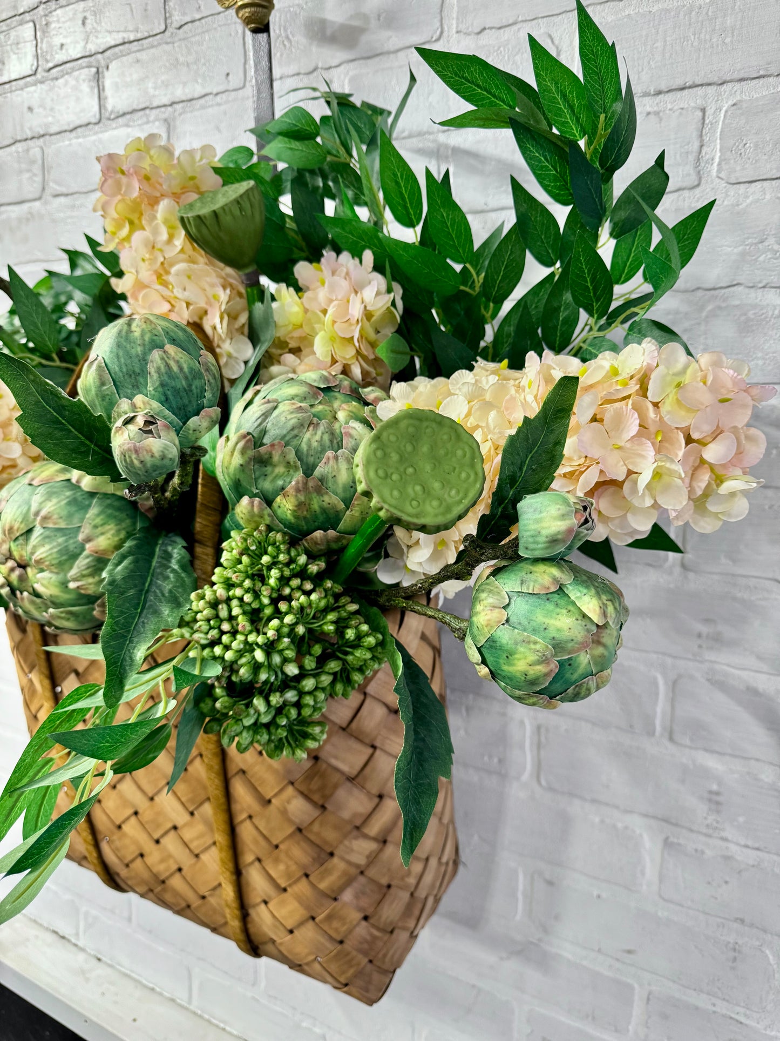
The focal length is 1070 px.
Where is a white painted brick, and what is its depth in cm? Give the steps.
Pixel: (177, 69)
Endpoints: (105, 95), (243, 46)
Size in pixels = sqrt((243 - 105)^2 + (95 - 46)^2) = 146 px
Physical size: about 14.0 cm
Depth = focal length * physical size / size in pixels = 1070 * 14.0 / 146 = 102.6 cm
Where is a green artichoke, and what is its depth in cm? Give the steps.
Pixel: (299, 457)
Endpoints: (289, 534), (310, 374)
Size in pixels = sqrt((310 - 289)^2 + (534 - 374)^2) = 161 px
Physical size: about 9.2 cm
Depth = focal length * physical size / size in pixels = 1070 * 9.2 / 161 = 61.1 cm
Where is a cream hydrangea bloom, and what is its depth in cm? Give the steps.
Pixel: (169, 247)
Endpoints: (127, 147), (231, 378)
Size in pixels = sqrt((231 - 127)^2 + (378 - 147)^2) = 253 px
Physical size: about 17.1 cm
Depth = focal length * physical size / size in pixels = 1070 * 17.1 / 253 = 72.3 cm
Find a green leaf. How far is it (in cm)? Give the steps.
Pixel: (419, 749)
Endpoints: (402, 644), (407, 865)
Size in pixels = sqrt((407 - 402)^2 + (865 - 644)^2) = 221 px
Physical size: about 12.4 cm
Depth = focal length * physical size / size in pixels = 1070 * 12.4 / 221 = 60.0 cm
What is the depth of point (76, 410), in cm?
60.7
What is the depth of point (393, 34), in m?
0.88
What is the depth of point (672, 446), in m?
0.59
